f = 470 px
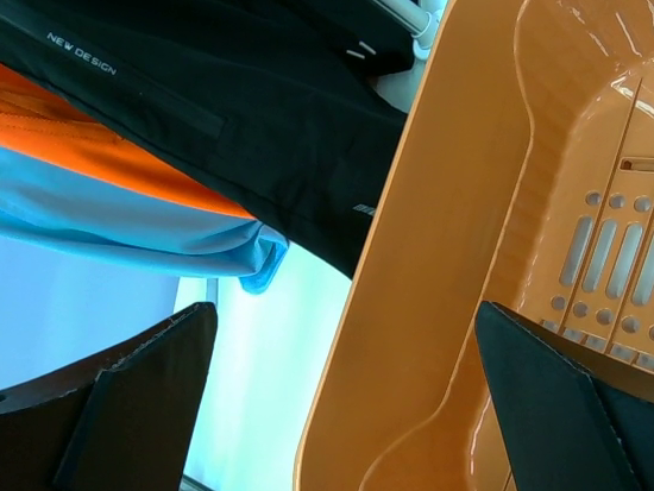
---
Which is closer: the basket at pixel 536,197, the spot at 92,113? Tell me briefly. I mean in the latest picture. The nearer one is the spot at 92,113.
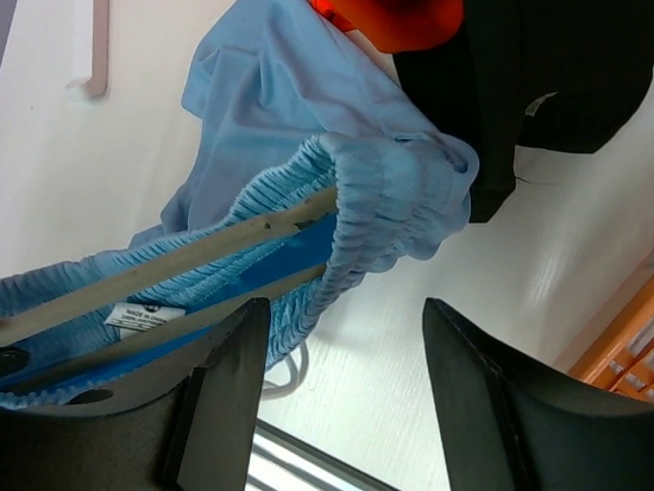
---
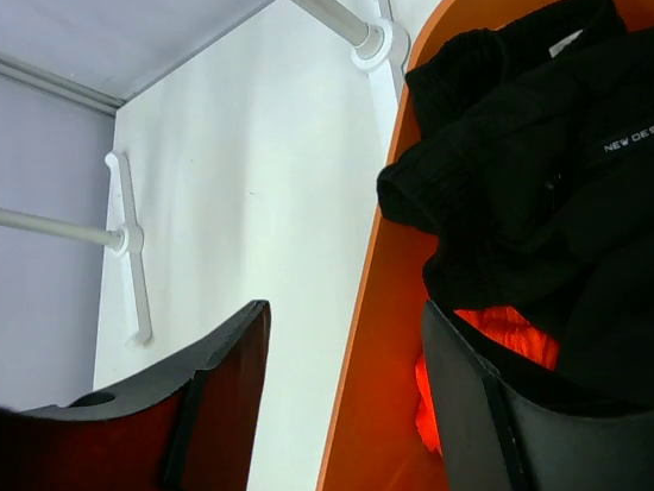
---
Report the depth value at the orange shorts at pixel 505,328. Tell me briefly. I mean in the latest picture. 246 millimetres, roughly.
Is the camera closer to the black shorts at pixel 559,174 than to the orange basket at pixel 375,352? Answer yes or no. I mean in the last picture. yes
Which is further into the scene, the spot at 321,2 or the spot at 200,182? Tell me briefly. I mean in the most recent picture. I'd go with the spot at 200,182.
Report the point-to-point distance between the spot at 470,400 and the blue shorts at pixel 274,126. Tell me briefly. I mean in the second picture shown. It's about 377 millimetres.
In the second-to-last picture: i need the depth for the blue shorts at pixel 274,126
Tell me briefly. Approximately 434 millimetres.
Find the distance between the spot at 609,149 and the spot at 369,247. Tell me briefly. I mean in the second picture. 273 millimetres or so.
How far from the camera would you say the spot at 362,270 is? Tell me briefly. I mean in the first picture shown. Somewhere near 262 millimetres.
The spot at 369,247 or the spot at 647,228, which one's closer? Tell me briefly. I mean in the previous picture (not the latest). The spot at 369,247, I think.
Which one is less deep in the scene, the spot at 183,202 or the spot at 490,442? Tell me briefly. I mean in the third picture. The spot at 490,442 is closest.
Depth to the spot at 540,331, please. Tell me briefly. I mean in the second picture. 345 millimetres or so.
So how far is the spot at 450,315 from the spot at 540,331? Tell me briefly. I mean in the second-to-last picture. About 261 millimetres apart.
